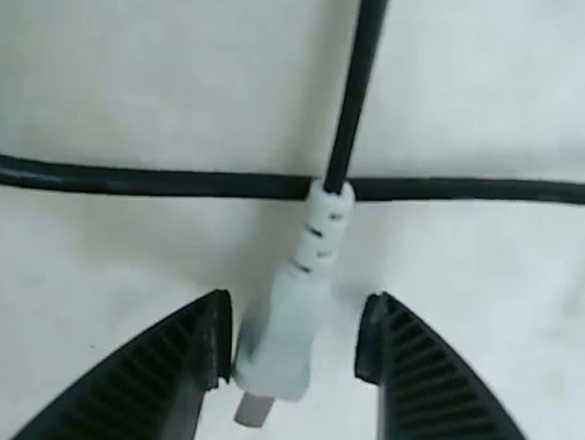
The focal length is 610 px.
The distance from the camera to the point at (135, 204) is 12.4 centimeters.
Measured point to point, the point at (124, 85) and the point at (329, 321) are 6.9 centimeters apart.
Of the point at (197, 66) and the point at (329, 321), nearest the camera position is the point at (197, 66).
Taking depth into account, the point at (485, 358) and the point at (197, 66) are 9.3 centimeters apart.
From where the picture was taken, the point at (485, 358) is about 14.3 centimeters away.
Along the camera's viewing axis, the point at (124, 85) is 11.0 centimeters out.
